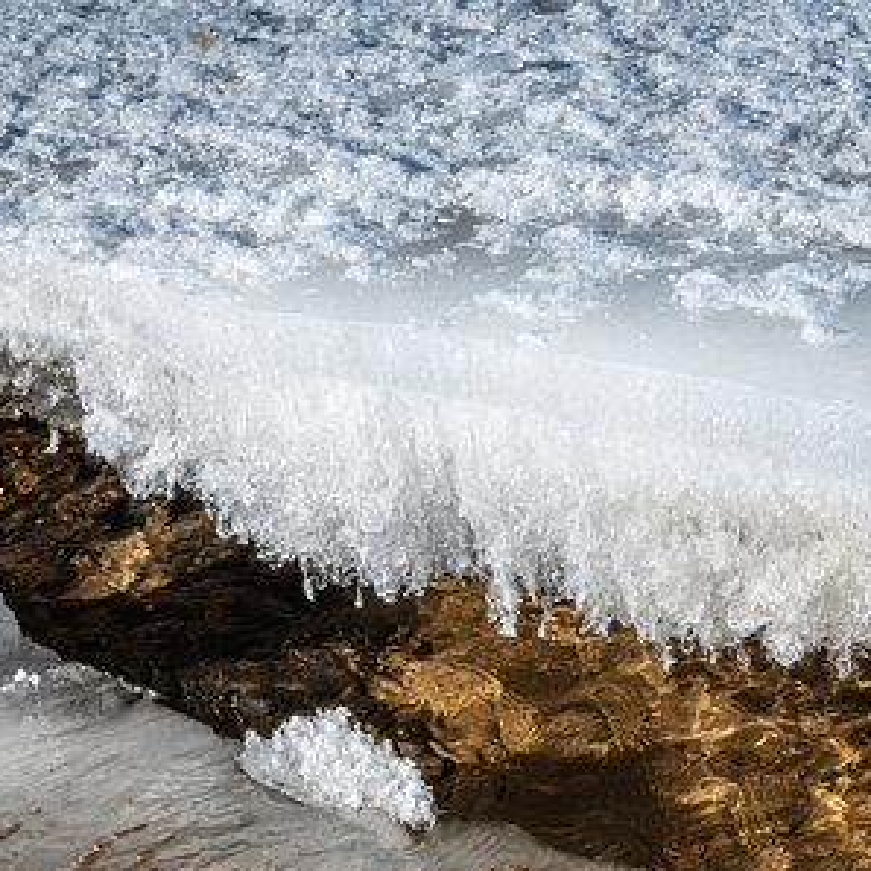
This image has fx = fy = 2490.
the snow crust at 337,767 depth from viewpoint (cm) ... 192
pixel 422,501 observed depth (cm) ... 185
pixel 372,185 camera depth (cm) ... 208
